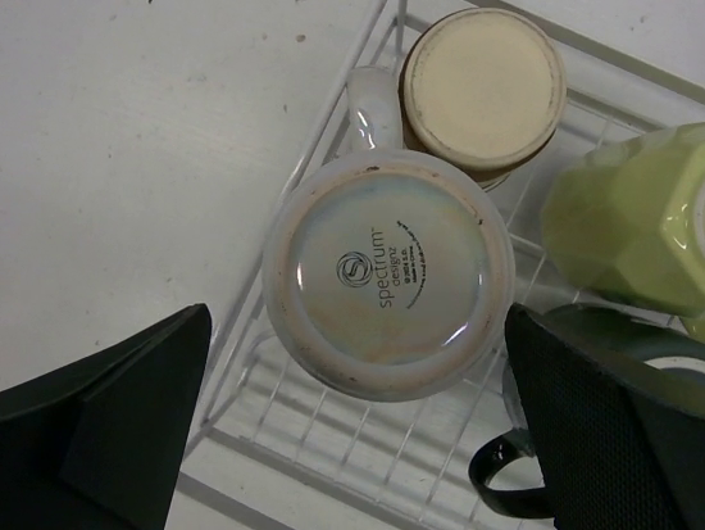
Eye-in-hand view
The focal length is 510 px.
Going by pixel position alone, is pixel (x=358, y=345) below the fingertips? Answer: Yes.
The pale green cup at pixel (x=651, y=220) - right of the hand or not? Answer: Yes.
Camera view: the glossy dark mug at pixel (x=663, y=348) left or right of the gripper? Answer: Right.
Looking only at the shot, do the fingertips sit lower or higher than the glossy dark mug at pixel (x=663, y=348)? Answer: Higher.
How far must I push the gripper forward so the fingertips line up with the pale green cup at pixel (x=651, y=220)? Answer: 3.2 cm.
